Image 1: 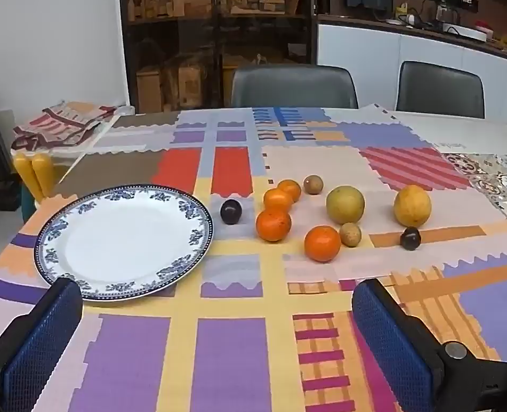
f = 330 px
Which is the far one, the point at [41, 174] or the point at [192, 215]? the point at [41, 174]
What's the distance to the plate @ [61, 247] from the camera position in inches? 13.7 inches
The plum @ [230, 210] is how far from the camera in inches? 16.0 inches
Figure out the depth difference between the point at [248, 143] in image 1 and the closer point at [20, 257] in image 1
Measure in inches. 12.3 inches
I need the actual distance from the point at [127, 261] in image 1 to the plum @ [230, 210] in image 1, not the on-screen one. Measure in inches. 5.5 inches
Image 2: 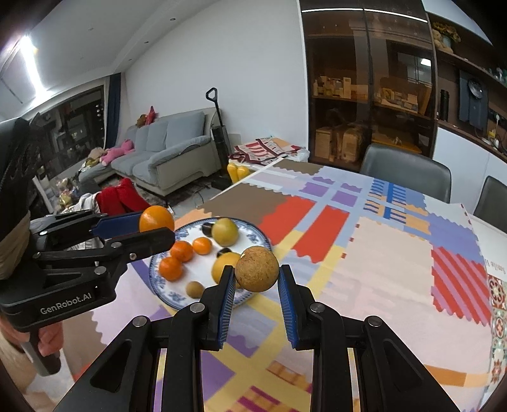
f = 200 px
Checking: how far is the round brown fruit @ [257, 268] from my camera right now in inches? 4.3 inches
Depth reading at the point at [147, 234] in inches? 5.0 inches
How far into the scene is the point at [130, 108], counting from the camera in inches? 126.5 inches
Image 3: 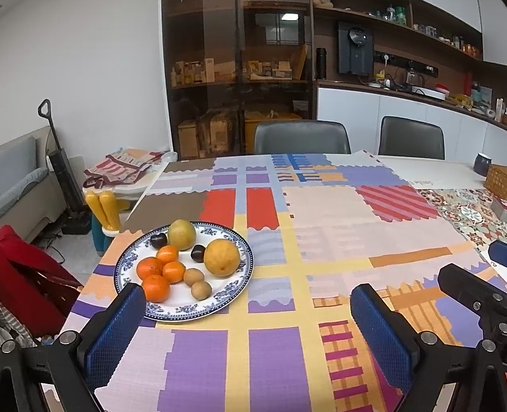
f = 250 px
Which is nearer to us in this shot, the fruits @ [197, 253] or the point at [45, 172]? the fruits @ [197, 253]
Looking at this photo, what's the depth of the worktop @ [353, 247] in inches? 16.1 inches
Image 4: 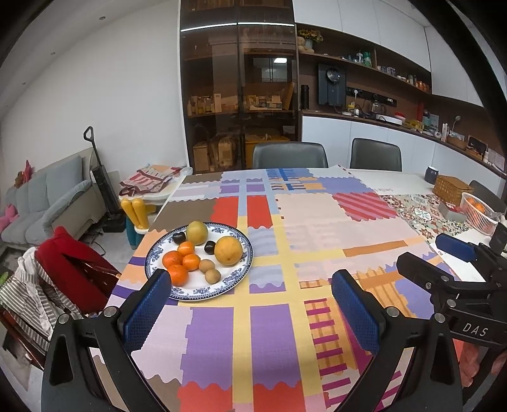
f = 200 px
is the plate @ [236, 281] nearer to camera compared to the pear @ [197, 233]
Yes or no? yes
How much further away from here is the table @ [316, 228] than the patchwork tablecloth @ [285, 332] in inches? 8.4 inches
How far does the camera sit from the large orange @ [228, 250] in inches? 13.4 inches
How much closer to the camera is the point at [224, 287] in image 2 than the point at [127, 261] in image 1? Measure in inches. 9.6 inches
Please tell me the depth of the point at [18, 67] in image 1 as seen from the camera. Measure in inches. 57.7 inches
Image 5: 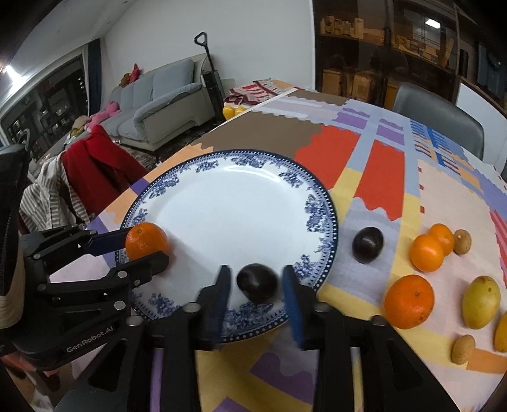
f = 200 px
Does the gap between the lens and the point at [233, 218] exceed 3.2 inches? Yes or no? yes
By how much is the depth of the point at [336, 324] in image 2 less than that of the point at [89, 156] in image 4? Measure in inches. 54.5 inches
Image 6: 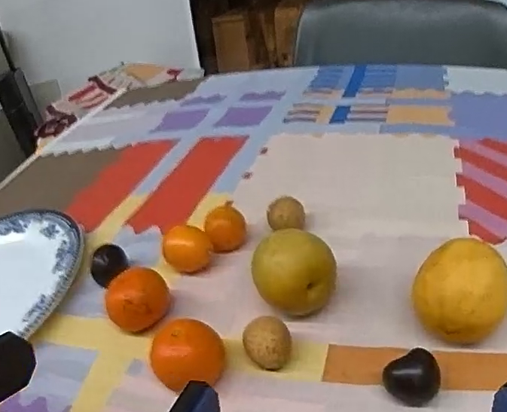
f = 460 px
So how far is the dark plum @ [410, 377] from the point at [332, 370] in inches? 1.9 inches
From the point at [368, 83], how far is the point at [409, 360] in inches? 19.4 inches
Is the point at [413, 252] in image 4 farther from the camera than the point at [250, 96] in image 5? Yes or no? no
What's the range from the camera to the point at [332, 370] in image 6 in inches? 9.1 inches
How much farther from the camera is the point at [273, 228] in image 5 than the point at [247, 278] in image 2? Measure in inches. 2.5 inches
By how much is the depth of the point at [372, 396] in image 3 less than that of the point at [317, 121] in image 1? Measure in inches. 23.1 inches
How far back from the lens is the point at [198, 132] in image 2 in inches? 81.3 inches
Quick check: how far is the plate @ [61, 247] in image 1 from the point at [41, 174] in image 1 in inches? 42.6 inches
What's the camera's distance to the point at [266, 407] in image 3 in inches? 7.5 inches
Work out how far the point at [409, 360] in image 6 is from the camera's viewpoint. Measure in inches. 7.9 inches
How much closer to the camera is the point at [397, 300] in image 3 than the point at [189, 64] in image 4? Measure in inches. 30.6 inches
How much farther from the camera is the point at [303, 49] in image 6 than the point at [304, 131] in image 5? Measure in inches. 17.8 inches
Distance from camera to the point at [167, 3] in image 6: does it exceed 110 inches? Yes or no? no
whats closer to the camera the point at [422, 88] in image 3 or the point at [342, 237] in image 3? the point at [342, 237] in image 3
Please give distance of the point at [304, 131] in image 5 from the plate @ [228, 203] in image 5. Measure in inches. 7.9 inches
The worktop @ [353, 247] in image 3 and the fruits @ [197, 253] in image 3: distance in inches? 10.4 inches
